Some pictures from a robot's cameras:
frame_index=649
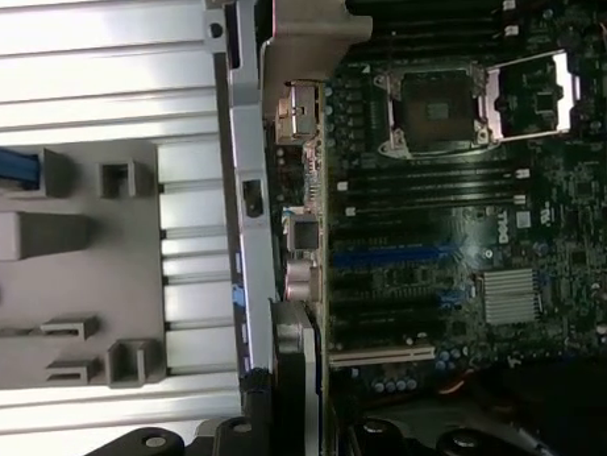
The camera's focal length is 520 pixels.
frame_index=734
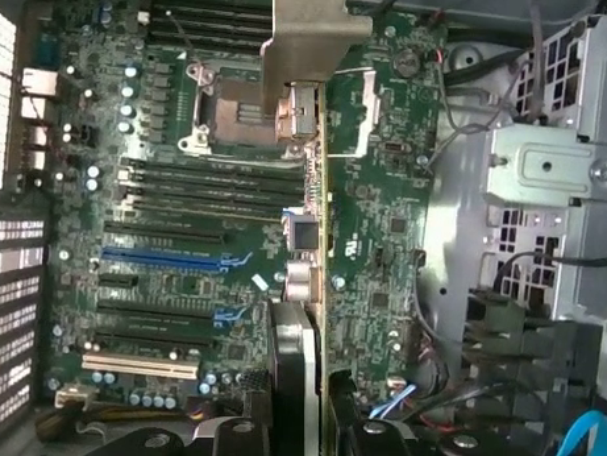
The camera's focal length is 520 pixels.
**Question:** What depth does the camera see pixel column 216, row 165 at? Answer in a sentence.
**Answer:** The camera is 39.1 centimeters from pixel column 216, row 165.

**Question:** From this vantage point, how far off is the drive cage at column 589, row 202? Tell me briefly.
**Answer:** About 33.5 centimeters from the camera.

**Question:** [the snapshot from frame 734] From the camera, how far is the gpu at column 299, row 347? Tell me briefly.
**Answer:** Looks like 14.1 centimeters.

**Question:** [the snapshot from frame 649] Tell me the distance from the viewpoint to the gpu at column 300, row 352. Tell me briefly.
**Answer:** 14.0 centimeters.

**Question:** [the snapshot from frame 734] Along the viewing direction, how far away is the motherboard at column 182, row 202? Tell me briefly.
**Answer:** Roughly 38.9 centimeters from the viewpoint.

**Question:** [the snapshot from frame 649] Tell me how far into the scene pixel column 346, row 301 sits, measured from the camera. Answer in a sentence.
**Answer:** That's 43.4 centimeters.

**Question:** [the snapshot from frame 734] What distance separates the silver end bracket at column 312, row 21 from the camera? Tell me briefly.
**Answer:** 12.7 centimeters, roughly.

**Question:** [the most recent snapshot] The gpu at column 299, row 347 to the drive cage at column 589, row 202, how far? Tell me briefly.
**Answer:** Estimated: 26.9 centimeters.

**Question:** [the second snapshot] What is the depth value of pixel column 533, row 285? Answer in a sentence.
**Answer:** The depth is 36.4 centimeters.

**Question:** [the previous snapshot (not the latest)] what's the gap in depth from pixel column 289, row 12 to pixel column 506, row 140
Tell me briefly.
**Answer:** About 29.6 centimeters.

